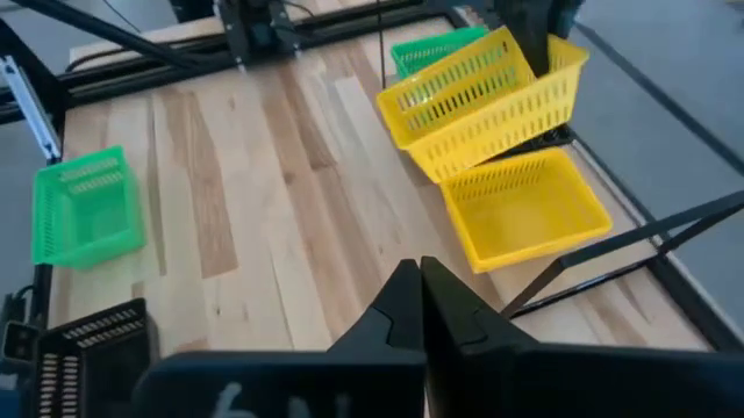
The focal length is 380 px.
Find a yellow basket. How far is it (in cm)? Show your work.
Pixel: (505, 109)
Endpoints: (396, 141), (584, 50)
Apparent size = sqrt((584 - 396)**2 + (141 - 50)**2) = 209 px
Actual size ~ 17.6 cm
Depth = focal length * actual size / apparent size = 380 * 17.6 / 209 = 32.0 cm
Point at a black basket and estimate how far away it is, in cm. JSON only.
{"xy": [97, 353], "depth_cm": 43.6}
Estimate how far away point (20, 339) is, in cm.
41.3
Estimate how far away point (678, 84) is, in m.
1.927
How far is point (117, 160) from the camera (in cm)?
54.4
